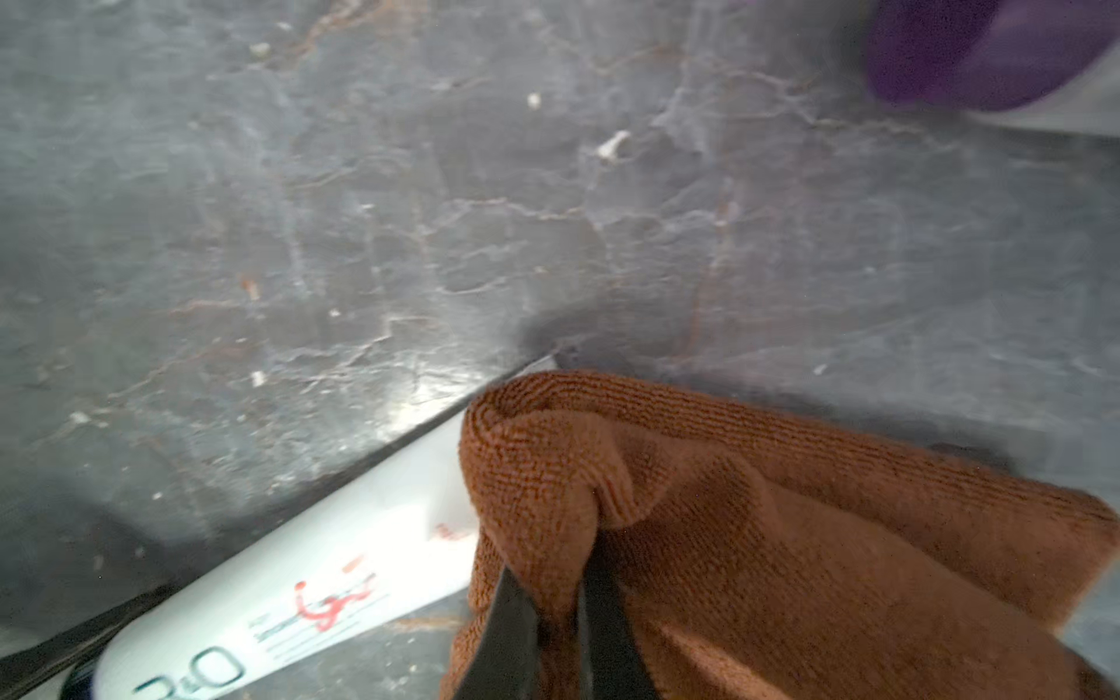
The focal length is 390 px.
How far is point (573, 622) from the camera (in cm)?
7.2
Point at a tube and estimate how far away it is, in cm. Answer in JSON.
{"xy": [290, 599], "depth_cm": 10.9}
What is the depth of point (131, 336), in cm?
11.4
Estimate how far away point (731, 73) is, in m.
0.085
